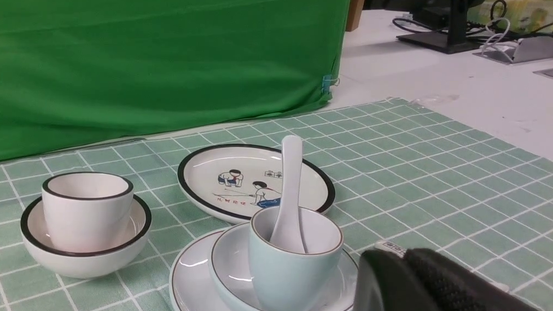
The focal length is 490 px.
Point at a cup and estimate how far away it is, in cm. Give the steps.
Pixel: (290, 274)
Endpoints: (248, 261), (337, 264)
Span in pixels = √((337 - 248)² + (264 - 261)²) = 89 px
True span ≈ 6.8 cm
Distance = focal length × true span / span in pixels = 490 × 6.8 / 89 = 37.4 cm
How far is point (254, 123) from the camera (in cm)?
80.7
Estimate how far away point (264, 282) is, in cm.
39.1
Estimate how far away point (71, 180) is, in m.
0.454
